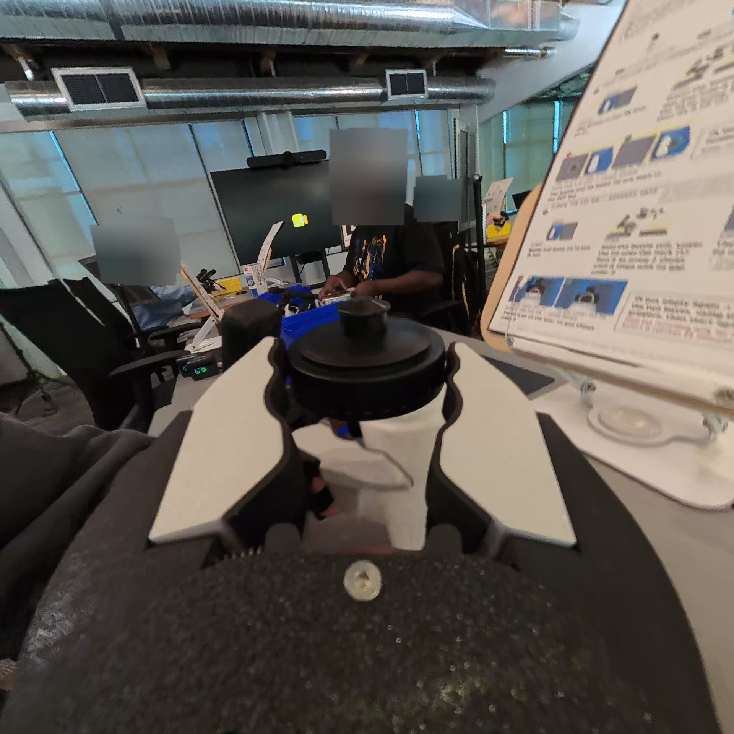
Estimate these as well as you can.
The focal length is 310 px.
<question>Which object has the greater depth, the black round lid @ [365, 365] or the point at [650, 214]?</question>
<answer>The point at [650, 214], it's more distant.</answer>
<question>distance from camera to the point at [537, 468], in inches?</question>
<answer>The point at [537, 468] sits about 2.8 in away.</answer>
<question>For the log: distance between the black round lid @ [365, 365] and the white bottle @ [401, 468], in inches?</question>
<answer>About 3.8 in, straight-line.</answer>
<question>Could you estimate how far the white bottle @ [401, 468] is from the camera, in inches?</question>
<answer>About 7.1 in from the camera.</answer>
<question>please estimate depth for the point at [694, 492]
(in inches)</question>
<answer>11.8 in, roughly.</answer>
<question>Is the point at [263, 106] more distant from the camera than 240 in?</question>
<answer>no</answer>
<question>how far between the point at [650, 214] and the point at [537, 468]
(in inches)</question>
<answer>Around 14.8 in, point to point.</answer>
<question>Quick one: the point at [13, 242] nearer the lens than the point at [364, 291]?</question>
<answer>no</answer>
